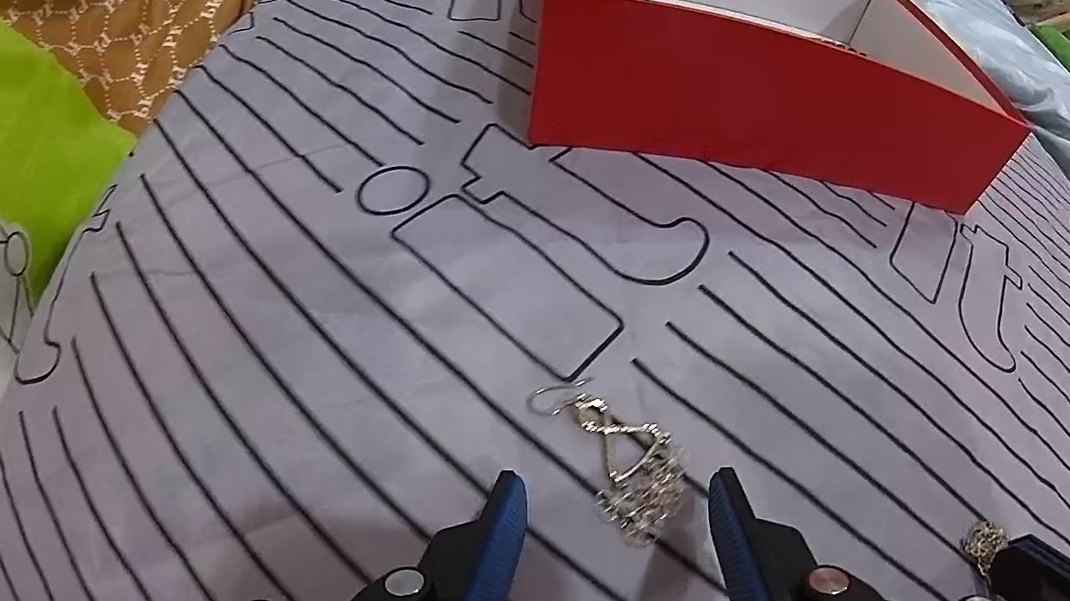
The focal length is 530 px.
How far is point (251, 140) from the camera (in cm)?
16.3
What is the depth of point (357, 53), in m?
0.202
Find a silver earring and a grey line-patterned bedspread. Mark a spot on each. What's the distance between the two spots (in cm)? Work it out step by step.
Silver earring: pixel (640, 497), depth ~ 13.2 cm
Grey line-patterned bedspread: pixel (283, 357), depth ~ 12.8 cm
Difference in the image plane ~ 10.6 cm
Depth difference = 13.2 - 12.8 = 0.4 cm
Distance = sqrt(difference in the image plane**2 + depth difference**2) = sqrt(10.6**2 + 0.4**2) = 10.6 cm
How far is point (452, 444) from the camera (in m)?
0.129
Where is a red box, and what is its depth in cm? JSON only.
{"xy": [692, 38], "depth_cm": 15.0}
